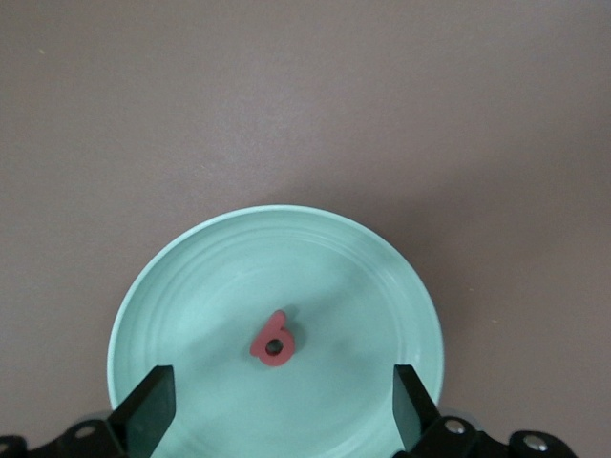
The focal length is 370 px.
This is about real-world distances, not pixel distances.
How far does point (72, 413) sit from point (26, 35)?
23.1 cm

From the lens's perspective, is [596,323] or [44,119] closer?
[44,119]

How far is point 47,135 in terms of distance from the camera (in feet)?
0.71

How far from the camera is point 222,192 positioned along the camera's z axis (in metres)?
0.23

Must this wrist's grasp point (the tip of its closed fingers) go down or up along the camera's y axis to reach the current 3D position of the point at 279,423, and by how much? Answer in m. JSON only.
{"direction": "down", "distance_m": 0.062}

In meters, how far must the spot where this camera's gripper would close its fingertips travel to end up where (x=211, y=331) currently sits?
0.09

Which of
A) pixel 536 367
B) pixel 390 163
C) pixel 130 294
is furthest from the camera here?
pixel 536 367

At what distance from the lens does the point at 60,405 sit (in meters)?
0.23

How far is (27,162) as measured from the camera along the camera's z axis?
218mm

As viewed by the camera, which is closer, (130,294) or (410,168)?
(130,294)

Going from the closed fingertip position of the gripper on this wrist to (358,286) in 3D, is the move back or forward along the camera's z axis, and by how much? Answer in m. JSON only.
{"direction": "forward", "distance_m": 0.070}

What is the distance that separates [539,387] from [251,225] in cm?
23.2

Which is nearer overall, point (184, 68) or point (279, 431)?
point (184, 68)

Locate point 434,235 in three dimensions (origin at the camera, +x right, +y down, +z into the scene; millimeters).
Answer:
(83, 1, 243)

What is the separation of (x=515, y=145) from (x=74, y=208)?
282 mm

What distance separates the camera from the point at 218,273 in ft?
0.75

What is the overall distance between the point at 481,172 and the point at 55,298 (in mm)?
282

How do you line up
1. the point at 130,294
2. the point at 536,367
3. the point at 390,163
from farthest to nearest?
1. the point at 536,367
2. the point at 390,163
3. the point at 130,294

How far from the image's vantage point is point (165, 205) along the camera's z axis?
227 mm

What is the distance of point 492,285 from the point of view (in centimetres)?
25.0

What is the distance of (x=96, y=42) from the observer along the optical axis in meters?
0.21

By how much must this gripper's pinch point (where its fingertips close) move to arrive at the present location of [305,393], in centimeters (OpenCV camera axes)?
(0.8, 4.3, 7.7)

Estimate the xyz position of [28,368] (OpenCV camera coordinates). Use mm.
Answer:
(-176, 85, 230)

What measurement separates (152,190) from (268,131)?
80 millimetres

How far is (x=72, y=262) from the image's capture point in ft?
0.74

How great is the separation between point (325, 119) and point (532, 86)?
138 mm

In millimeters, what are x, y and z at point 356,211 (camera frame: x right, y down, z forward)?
(31, -14, 237)
